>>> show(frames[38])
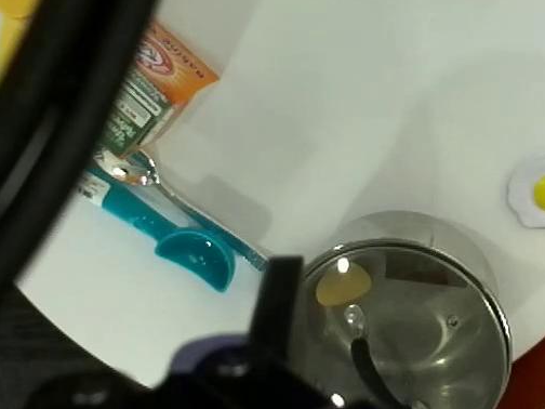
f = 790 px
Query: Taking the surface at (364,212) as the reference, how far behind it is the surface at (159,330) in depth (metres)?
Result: 0.093m
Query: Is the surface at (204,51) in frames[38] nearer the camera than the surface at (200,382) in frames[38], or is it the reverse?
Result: the surface at (200,382) in frames[38]
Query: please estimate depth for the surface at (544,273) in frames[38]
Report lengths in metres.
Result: 0.559m
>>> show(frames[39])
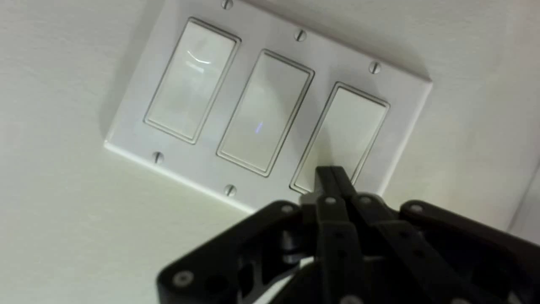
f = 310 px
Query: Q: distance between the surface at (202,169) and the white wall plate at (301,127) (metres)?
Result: 0.064m
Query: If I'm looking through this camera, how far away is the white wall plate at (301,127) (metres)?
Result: 0.184m
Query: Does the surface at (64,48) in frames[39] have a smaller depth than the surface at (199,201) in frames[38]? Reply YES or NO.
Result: YES
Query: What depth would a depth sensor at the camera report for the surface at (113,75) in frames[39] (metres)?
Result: 0.188m
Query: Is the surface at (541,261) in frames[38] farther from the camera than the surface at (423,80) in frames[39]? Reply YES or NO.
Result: YES
